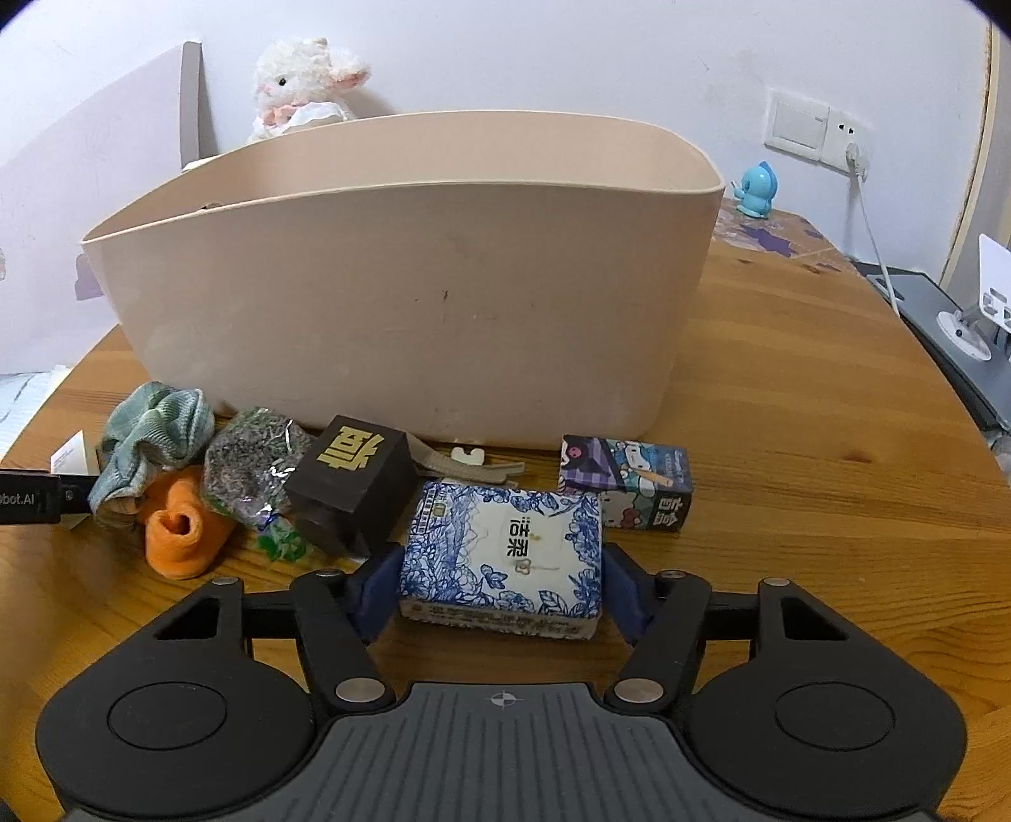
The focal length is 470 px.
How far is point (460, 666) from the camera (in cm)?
14.0
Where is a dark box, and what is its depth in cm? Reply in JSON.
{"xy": [352, 486], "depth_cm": 15.3}
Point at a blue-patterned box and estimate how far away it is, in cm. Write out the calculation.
Pixel: (510, 560)
Endpoints: (405, 552), (600, 568)
Span in pixels = sqrt((600 - 405)^2 + (568 - 552)^2) = 196 px
Real span ≈ 5.5 cm
Depth = focal length * real span / span in pixels = 470 * 5.5 / 196 = 13.2 cm
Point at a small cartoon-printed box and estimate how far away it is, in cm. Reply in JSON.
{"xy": [640, 480], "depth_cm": 16.3}
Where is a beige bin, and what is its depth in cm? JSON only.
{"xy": [443, 275], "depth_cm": 13.2}
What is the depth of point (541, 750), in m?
0.05
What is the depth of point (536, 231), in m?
0.12
